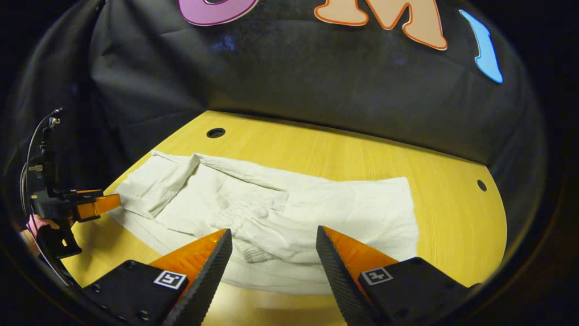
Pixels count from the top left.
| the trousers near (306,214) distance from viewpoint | 0.258 m. |
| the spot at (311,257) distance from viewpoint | 0.196 m. |
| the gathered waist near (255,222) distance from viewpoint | 0.215 m. |
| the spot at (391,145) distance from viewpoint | 0.510 m. |
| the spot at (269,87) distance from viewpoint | 0.488 m. |
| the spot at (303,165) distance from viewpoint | 0.434 m. |
